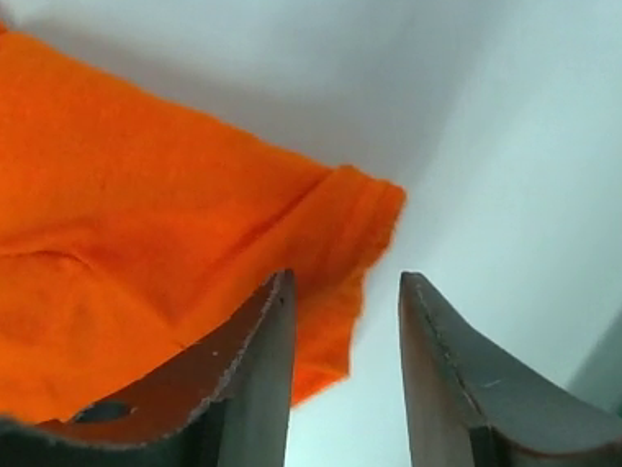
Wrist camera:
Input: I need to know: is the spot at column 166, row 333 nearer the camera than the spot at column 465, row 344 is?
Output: No.
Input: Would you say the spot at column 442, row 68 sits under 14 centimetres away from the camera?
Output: No.
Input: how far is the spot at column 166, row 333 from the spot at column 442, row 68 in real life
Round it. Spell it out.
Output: Eleven centimetres.
